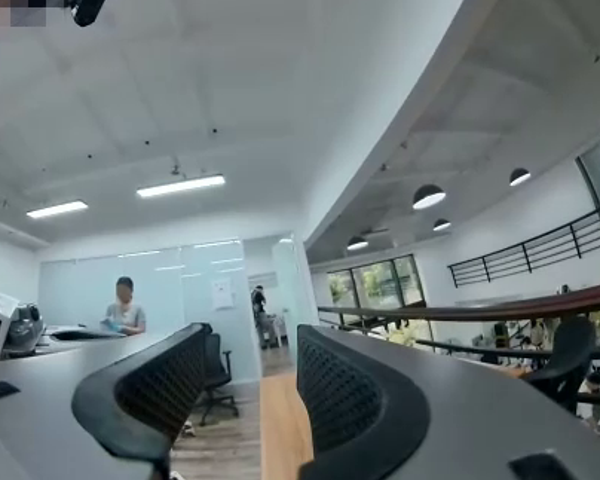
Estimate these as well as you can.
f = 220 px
Prompt: The surface at (103, 67) — depth?
A) 0.77 m B) 2.54 m C) 1.40 m D) 4.62 m
Response: C

Prompt: Is the surface at (216, 15) or the surface at (75, 152) the nearer one?
A) the surface at (75, 152) B) the surface at (216, 15)
Response: B

Prompt: What's the camera depth reading for the surface at (208, 27)?
A) 2.71 m B) 1.51 m
Response: B

Prompt: For my depth test, please say which of the surface at (272, 195) and the surface at (226, 399) is the farther object.
A) the surface at (272, 195) B) the surface at (226, 399)
Response: A

